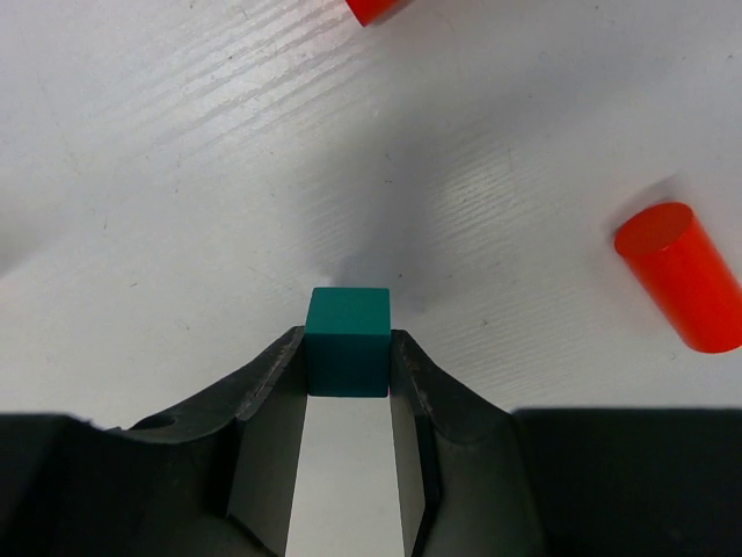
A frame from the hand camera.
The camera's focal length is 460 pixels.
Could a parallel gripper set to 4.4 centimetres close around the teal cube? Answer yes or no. yes
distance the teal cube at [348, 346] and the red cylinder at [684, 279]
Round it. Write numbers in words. eleven centimetres
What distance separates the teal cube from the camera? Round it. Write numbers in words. thirteen centimetres
